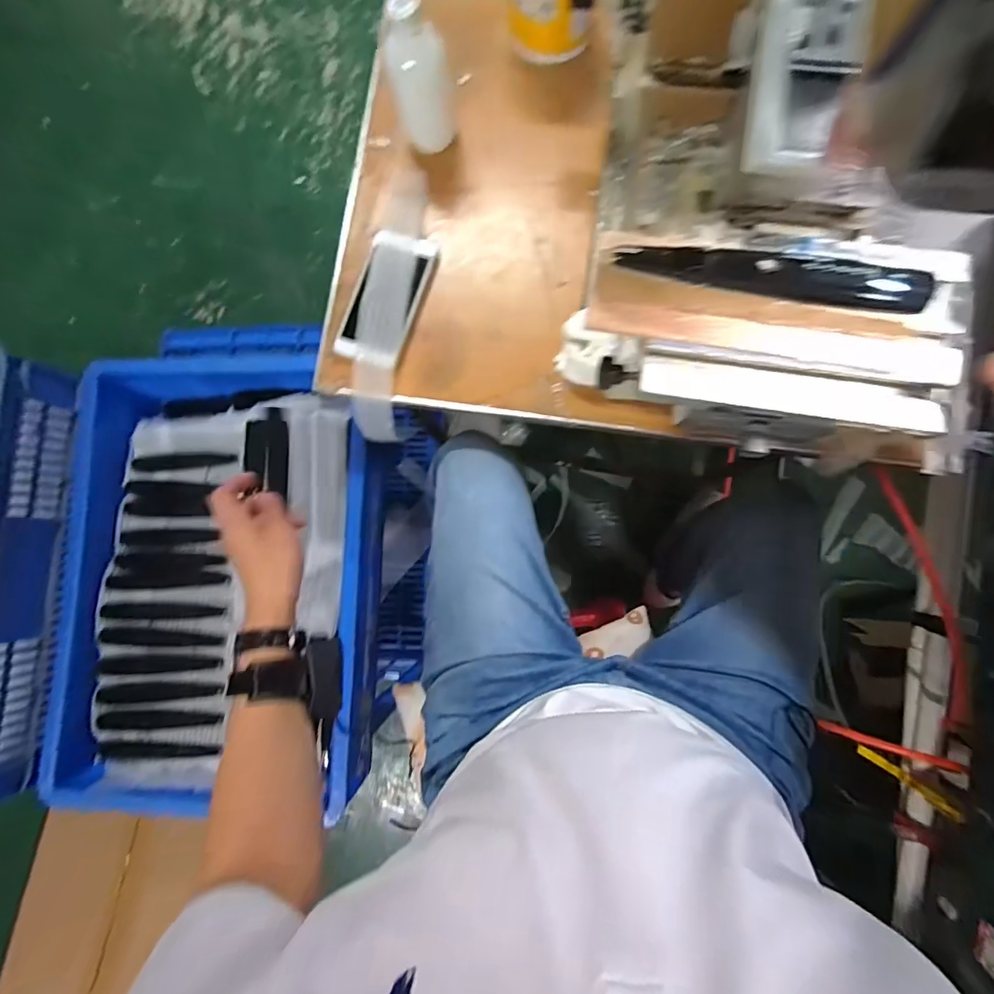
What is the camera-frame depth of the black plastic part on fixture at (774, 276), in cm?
28.9
